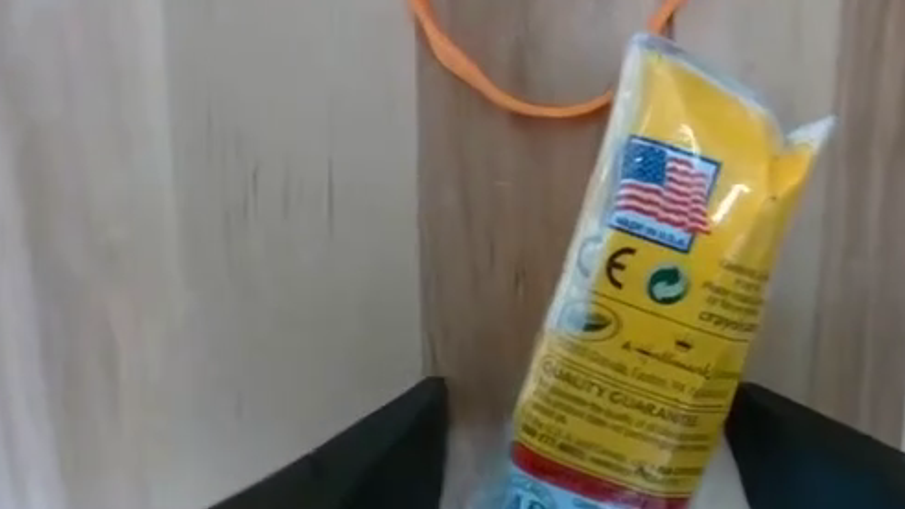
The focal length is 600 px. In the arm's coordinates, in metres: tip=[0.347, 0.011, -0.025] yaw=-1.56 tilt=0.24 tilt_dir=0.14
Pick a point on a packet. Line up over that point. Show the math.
Packet: at (653, 329)
Going straight down, the gripper lands at: (591, 418)
Error right in the picture ≈ 0.007 m
Error up in the picture ≈ 0.019 m
Picture right, in the arm's axes = (cos(yaw), sin(yaw)) = (cos(-1.56), sin(-1.56)) = (0.011, -1.000)
Picture up, in the arm's axes = (-sin(yaw), cos(yaw)) = (1.000, 0.011)
Move = error right * picture right + error up * picture up = 0.007 * (0.011, -1.000) + 0.019 * (1.000, 0.011) = (0.019, -0.007) m
New position = tip + move = (0.347, 0.011) + (0.019, -0.007) = (0.366, 0.004) m
Length of the move = sqrt(0.019^2 + (-0.007)^2) = 0.02025 m
Lined up already (within 0.02 m)? 0.02025 >= 0.02, so no
